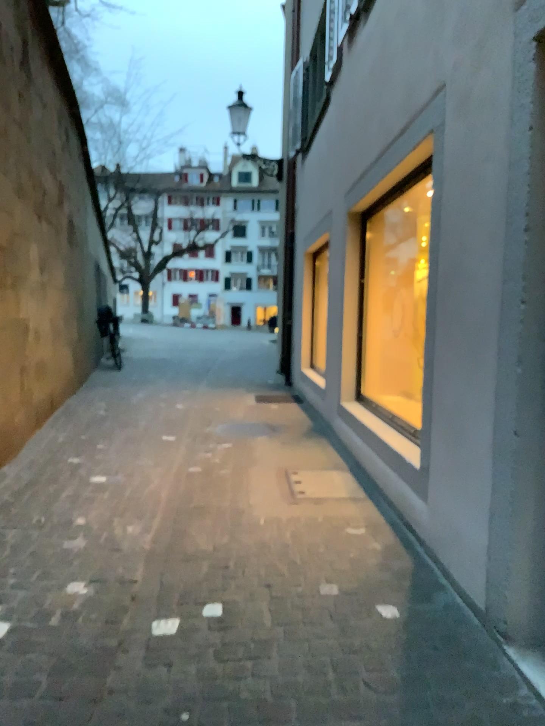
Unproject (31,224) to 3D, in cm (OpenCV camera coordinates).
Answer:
(-195, -107, 497)

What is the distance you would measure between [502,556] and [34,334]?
404 centimetres

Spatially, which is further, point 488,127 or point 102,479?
point 102,479

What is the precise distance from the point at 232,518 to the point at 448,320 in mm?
1635

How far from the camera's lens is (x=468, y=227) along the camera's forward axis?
8.23ft

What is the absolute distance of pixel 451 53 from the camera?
8.76 feet

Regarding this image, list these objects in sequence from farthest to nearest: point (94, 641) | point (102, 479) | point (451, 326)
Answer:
point (102, 479) > point (451, 326) > point (94, 641)

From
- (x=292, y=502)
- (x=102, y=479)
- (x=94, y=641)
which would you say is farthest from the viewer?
(x=102, y=479)

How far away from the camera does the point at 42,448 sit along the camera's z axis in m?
4.67

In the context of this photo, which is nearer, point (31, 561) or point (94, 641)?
point (94, 641)

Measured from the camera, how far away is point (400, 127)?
11.7 feet

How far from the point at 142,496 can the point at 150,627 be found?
4.92 feet

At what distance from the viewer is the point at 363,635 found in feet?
7.32

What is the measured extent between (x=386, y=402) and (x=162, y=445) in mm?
1805

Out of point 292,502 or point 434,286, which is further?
point 292,502

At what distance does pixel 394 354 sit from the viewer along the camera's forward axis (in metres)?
4.49

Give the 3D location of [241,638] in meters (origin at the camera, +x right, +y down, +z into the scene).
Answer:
(-0.11, 1.03, 2.23)

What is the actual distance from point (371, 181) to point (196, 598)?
2.99 metres

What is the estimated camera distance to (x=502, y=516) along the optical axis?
7.05ft

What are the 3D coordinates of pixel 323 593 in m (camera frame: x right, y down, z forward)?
(0.22, 1.00, 2.56)

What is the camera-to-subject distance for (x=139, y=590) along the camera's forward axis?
2598 mm

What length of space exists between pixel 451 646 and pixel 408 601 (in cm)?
33

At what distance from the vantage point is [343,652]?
2.13 meters
